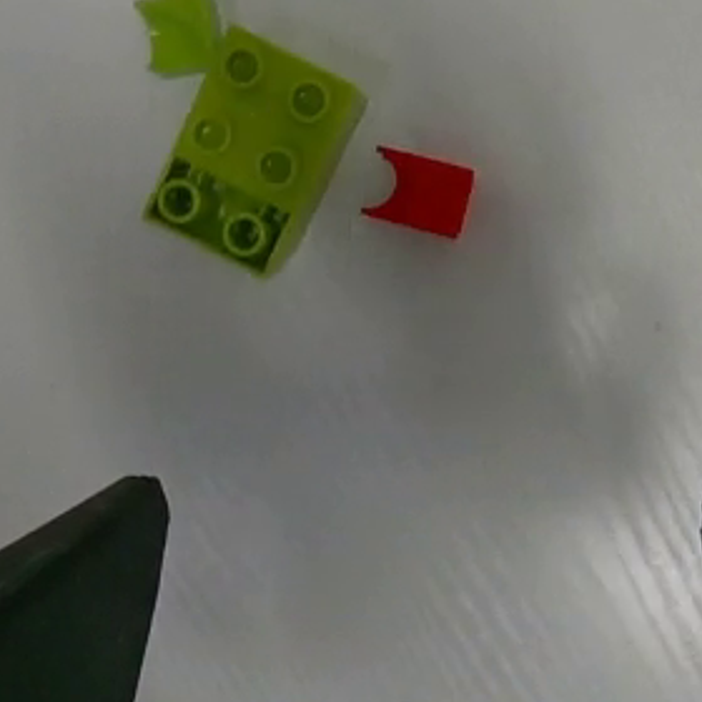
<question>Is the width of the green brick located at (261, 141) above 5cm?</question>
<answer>Nope</answer>
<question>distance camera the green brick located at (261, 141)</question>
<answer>Maybe 217mm.</answer>
